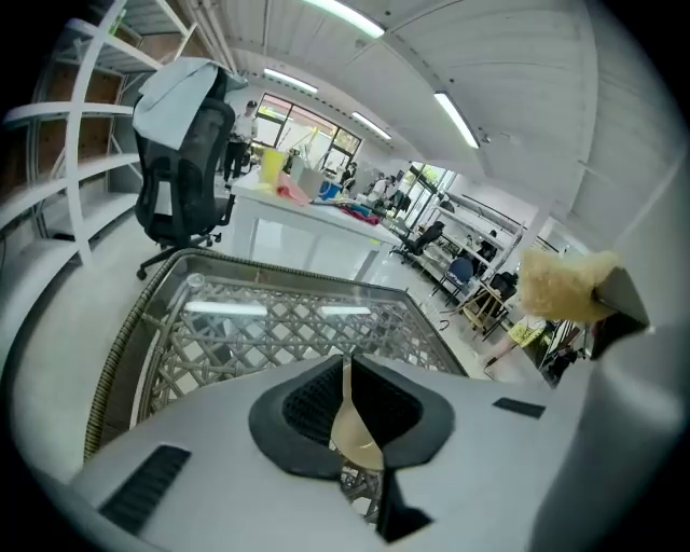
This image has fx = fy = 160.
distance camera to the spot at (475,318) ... 1.9 m
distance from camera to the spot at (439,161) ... 3.4 m
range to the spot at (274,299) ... 0.3 m
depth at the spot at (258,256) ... 1.4 m
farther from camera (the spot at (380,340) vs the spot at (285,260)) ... the spot at (285,260)
